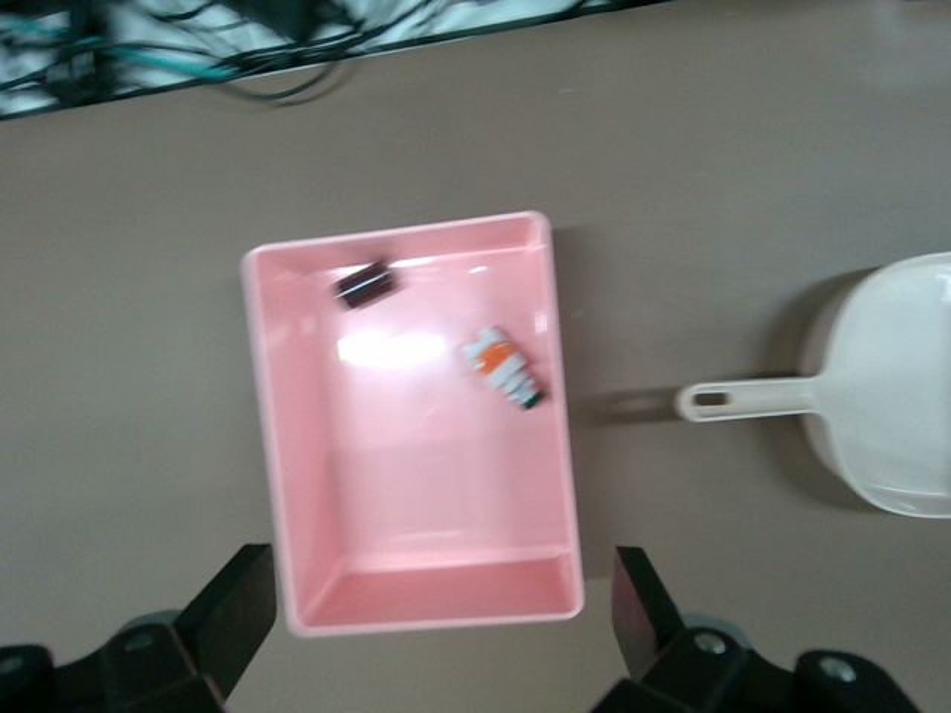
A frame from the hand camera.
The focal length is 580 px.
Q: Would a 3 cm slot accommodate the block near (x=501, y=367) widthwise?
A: No.
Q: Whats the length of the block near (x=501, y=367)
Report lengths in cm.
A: 8.2
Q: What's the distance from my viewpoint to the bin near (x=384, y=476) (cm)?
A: 56.5
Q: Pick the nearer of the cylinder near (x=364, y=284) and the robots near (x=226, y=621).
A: robots
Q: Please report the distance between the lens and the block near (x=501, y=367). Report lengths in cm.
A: 53.3
